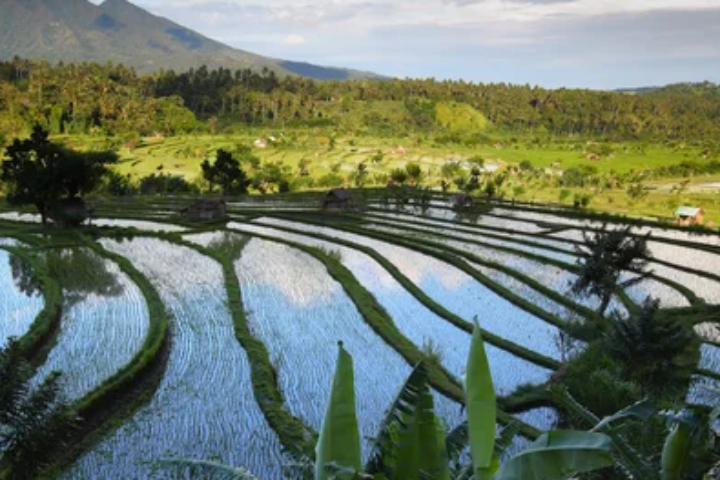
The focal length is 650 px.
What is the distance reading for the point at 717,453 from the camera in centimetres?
540

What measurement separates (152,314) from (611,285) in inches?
472

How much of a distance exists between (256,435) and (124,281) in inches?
442

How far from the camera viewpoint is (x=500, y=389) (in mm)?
14001

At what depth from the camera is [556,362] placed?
15662 millimetres

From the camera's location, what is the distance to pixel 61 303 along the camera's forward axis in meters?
18.0

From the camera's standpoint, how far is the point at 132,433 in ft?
36.8

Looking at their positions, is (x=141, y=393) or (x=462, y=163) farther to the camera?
(x=462, y=163)

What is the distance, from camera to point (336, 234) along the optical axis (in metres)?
30.5

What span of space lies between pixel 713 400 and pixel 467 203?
83.6ft

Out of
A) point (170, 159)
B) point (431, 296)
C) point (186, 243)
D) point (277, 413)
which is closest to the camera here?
point (277, 413)

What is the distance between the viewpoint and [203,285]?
20950 mm

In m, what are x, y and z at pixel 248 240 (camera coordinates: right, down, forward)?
(-4.94, 0.00, 28.60)

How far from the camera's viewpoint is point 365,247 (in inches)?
1065

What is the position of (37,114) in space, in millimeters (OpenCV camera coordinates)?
(-34612, -13548, 67129)

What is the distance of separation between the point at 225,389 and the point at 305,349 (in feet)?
10.2

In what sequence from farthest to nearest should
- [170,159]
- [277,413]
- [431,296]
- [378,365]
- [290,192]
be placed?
[170,159] > [290,192] > [431,296] > [378,365] > [277,413]

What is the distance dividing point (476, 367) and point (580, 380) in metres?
10.2

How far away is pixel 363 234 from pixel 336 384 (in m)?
26.2

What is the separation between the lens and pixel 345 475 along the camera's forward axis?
3.76m

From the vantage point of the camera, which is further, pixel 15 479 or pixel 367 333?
pixel 367 333

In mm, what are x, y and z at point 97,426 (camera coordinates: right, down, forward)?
(-4773, 3389, 11429)

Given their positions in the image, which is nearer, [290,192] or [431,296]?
[431,296]
